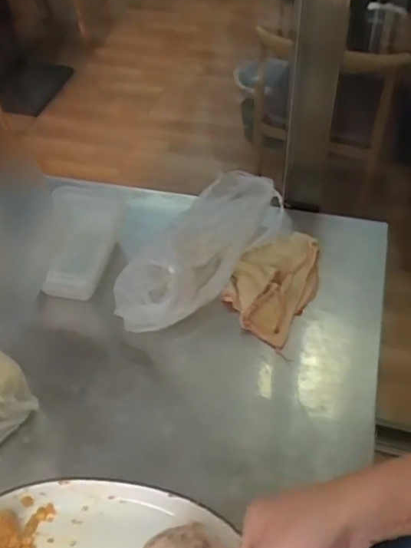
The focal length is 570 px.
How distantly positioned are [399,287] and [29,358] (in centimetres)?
135.3

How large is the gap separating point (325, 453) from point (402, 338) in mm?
1152

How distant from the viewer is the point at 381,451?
148.2cm

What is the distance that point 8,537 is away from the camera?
1.889 ft

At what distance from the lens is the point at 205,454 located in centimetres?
64.4

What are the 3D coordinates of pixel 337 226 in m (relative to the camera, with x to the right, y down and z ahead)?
(0.209, -0.076, 0.898)

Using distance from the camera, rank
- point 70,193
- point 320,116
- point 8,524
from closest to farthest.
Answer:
point 8,524 → point 70,193 → point 320,116

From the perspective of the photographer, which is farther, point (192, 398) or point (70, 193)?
point (70, 193)

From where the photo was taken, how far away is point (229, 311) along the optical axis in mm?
786

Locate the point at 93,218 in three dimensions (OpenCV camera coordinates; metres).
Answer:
(-0.169, -0.084, 0.855)

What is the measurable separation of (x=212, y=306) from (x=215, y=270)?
0.050 m

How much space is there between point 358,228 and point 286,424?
366 mm

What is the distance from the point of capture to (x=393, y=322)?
1754mm

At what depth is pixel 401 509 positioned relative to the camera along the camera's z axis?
15.43 inches

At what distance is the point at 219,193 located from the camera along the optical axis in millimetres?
852

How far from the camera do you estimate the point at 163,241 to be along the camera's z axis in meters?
0.764

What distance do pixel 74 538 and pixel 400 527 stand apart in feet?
1.130

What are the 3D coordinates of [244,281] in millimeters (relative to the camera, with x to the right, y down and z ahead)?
(55, 10, 786)

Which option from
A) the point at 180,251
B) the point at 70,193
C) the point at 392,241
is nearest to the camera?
the point at 180,251

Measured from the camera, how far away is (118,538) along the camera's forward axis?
58.6cm

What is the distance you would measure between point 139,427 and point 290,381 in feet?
0.647

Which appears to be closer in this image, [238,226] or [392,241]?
[238,226]
